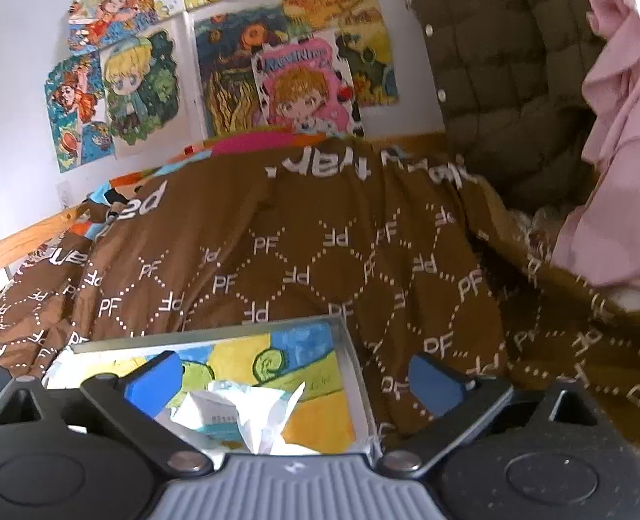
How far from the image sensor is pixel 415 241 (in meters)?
0.442

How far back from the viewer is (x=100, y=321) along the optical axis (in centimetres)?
43.2

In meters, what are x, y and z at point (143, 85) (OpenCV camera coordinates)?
(-0.509, -0.516, 0.899)

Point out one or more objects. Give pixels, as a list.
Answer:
- ruffled pink garment [627, 121]

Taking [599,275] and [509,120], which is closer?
[599,275]

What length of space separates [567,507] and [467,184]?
55.0 centimetres

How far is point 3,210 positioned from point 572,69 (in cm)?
173.6

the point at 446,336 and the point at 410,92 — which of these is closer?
the point at 446,336

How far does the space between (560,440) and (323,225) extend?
453mm

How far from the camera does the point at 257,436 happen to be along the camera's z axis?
0.208m

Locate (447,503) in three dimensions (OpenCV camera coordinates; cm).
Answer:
(2.0, 3.7, 4.4)

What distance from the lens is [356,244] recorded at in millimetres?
474

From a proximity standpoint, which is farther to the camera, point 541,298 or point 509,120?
point 509,120

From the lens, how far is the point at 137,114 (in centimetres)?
92.9

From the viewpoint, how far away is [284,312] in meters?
0.430

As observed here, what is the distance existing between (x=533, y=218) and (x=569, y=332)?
25.7 centimetres

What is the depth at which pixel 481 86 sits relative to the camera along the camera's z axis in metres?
0.565

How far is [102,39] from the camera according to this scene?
83.4 centimetres
